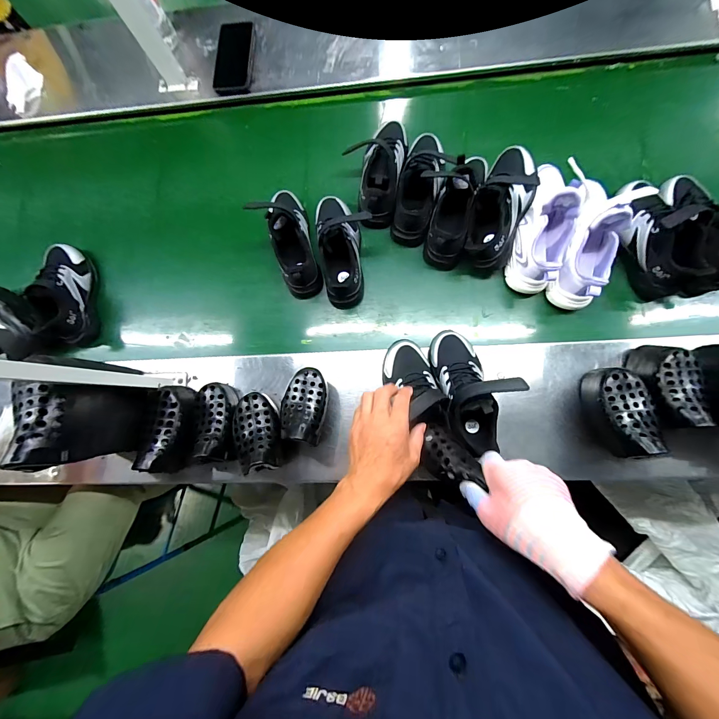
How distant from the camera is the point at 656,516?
81.3cm

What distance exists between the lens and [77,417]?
0.46 m

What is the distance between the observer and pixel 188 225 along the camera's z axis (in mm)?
719

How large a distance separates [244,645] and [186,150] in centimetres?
89.7

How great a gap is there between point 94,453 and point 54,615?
55.0cm

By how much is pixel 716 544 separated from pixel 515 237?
0.94 meters

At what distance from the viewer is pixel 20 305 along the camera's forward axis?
2.022 feet

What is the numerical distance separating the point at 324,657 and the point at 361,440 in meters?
0.21

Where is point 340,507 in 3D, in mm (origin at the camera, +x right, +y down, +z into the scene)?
(-21, 168, 361)

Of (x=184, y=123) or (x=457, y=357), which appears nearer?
(x=457, y=357)

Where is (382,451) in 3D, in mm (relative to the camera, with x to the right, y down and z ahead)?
(28, 113, 392)

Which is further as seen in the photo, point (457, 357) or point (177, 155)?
point (177, 155)

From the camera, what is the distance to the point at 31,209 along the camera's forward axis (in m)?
0.75

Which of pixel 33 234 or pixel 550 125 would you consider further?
pixel 33 234

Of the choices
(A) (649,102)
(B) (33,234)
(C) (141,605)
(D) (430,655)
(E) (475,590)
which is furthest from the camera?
(C) (141,605)

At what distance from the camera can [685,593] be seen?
0.79m

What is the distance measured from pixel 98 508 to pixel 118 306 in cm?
43.0

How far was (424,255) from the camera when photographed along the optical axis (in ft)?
2.08

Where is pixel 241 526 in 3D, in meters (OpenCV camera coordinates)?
(-0.503, 0.712, 1.362)

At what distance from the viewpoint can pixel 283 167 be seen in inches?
27.56

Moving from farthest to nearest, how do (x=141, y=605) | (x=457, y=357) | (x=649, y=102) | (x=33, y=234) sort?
1. (x=141, y=605)
2. (x=33, y=234)
3. (x=649, y=102)
4. (x=457, y=357)

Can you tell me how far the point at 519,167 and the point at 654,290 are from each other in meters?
0.33

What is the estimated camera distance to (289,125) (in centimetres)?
70.6
